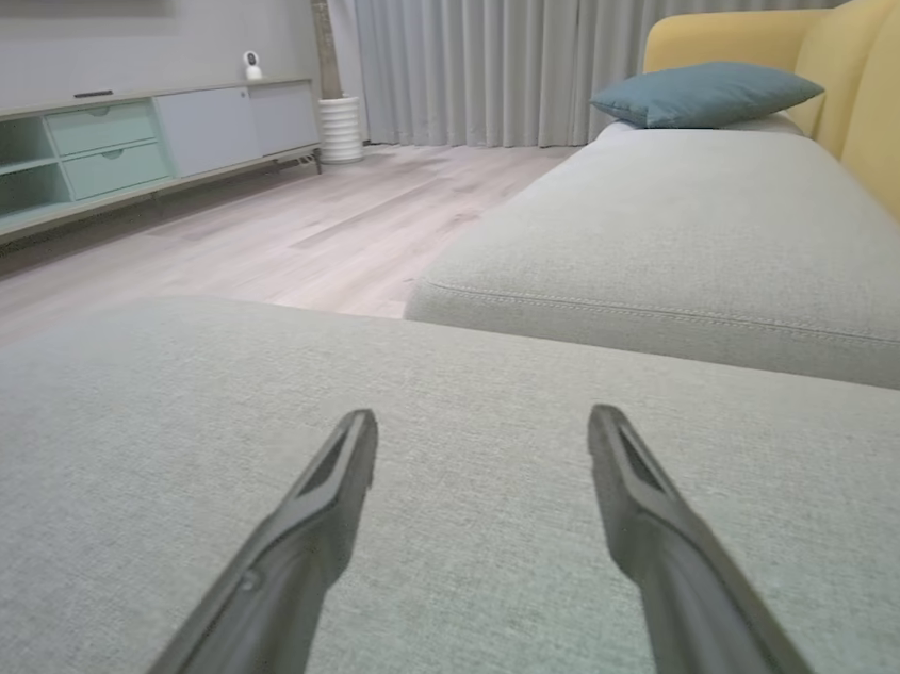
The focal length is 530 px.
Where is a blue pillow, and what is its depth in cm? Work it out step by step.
Pixel: (708, 96)
Opposite edges: (592, 98), (821, 91)
Size in the image = √((821 - 592)² + (98 - 91)²) = 229 px
Actual size ≈ 62.8 cm
Depth = focal length · actual size / size in the image = 530 · 62.8 / 229 = 145.3 cm
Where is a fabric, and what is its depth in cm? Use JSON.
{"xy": [699, 245], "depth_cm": 53.5}
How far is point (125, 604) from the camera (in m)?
0.183
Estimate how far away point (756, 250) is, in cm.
51.8
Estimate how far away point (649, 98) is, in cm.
138.9
